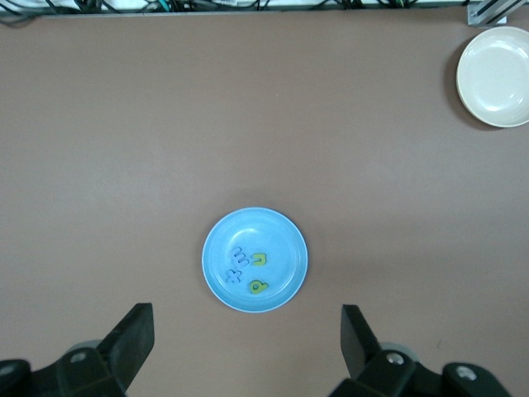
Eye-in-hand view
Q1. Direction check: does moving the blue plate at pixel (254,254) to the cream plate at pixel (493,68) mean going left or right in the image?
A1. Right.

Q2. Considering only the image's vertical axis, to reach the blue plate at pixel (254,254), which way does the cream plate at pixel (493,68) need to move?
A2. Down.

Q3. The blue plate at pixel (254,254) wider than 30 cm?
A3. Nope.

